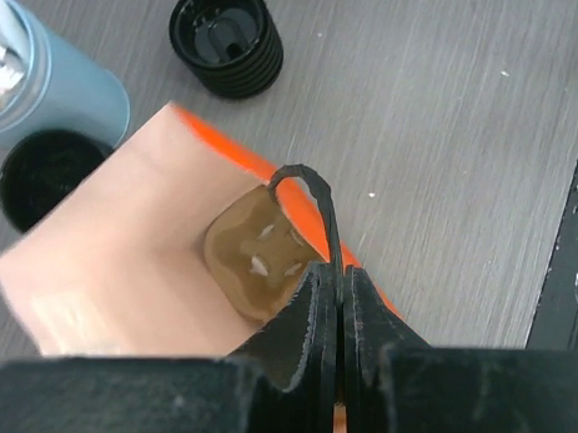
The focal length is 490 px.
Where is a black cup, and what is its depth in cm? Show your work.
Position in the image: (224, 34)
Endpoints: (184, 61), (271, 17)
Size in pixels = √((271 - 184)² + (61 - 17)²) = 97 px
Actual size ≈ 8.4 cm
Depth = focal length × actual size / size in pixels = 490 × 8.4 / 97 = 42.4 cm
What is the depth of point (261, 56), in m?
0.432
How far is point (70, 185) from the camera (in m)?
0.436
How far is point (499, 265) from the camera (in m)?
0.490
